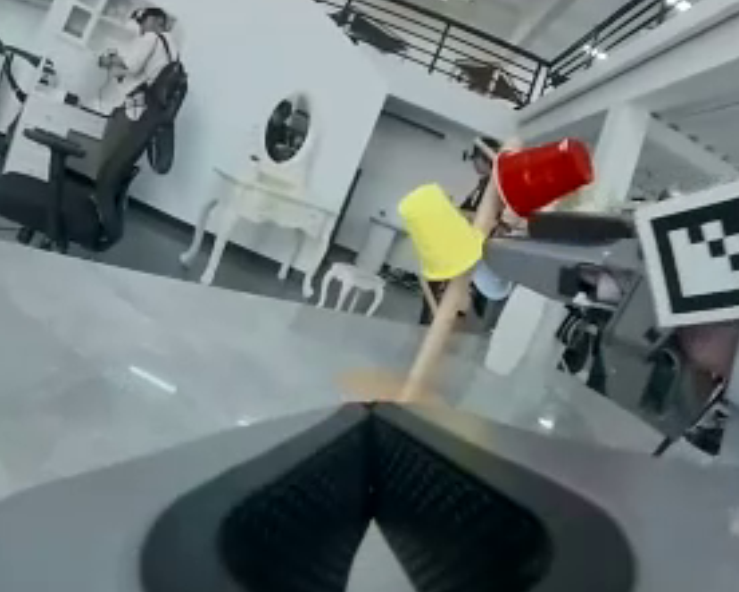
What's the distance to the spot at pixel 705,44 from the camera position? 1.67 metres
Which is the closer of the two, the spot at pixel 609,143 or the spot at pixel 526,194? The spot at pixel 526,194
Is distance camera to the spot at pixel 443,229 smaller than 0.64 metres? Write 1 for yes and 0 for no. 1
